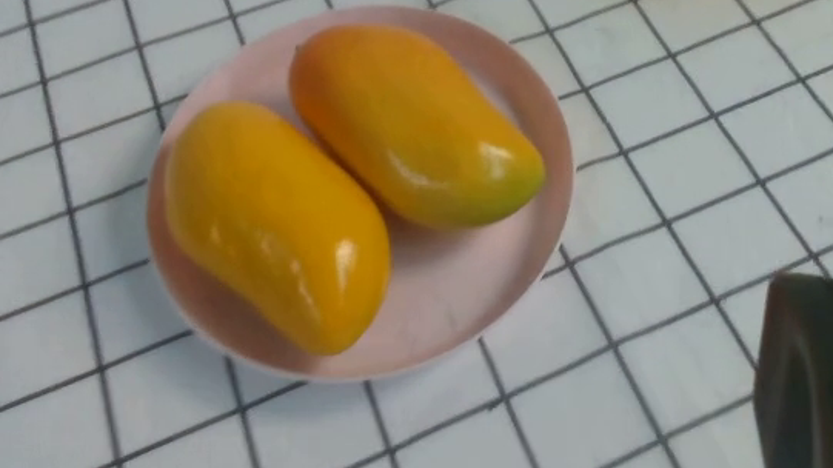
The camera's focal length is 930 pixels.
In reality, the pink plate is 18.1 centimetres wide.
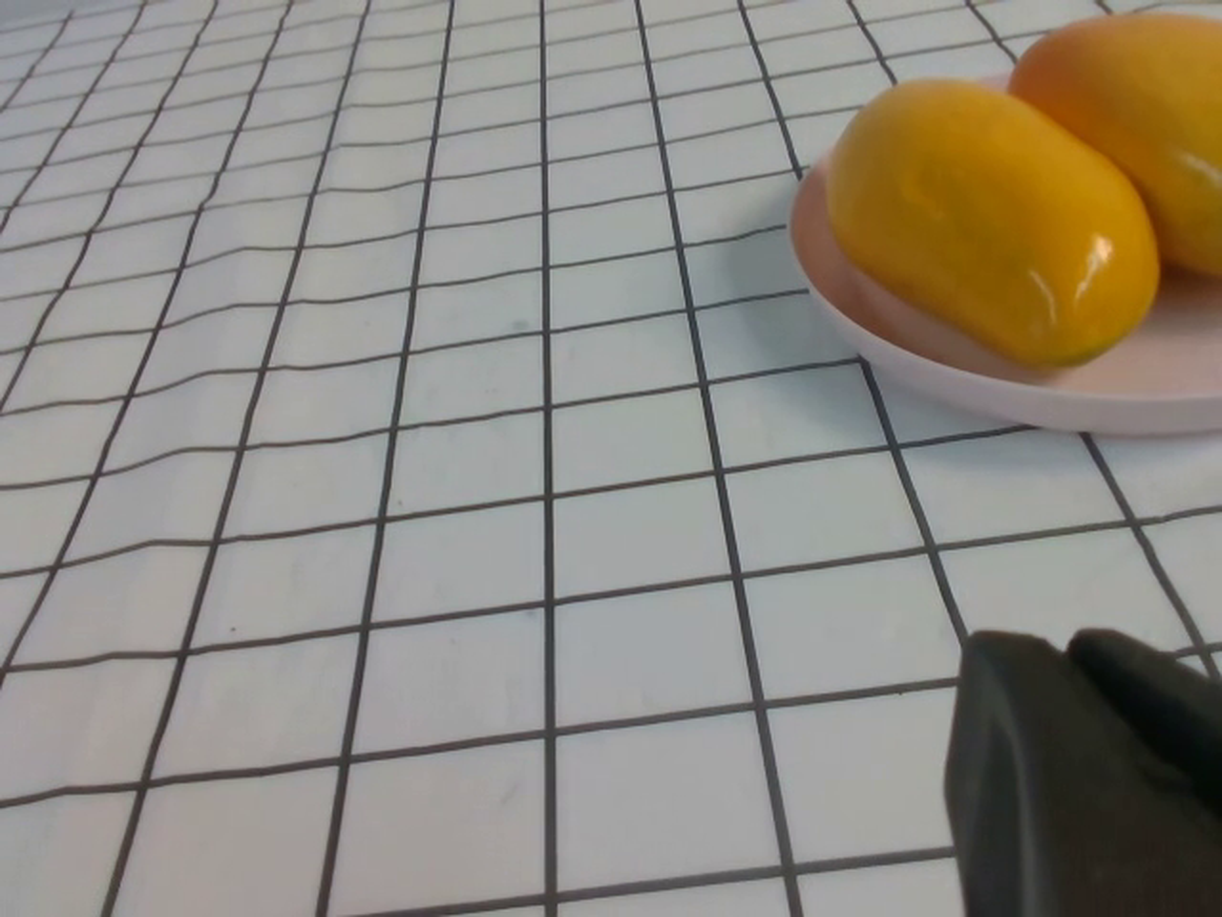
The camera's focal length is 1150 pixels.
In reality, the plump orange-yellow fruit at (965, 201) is 6.0 centimetres wide.
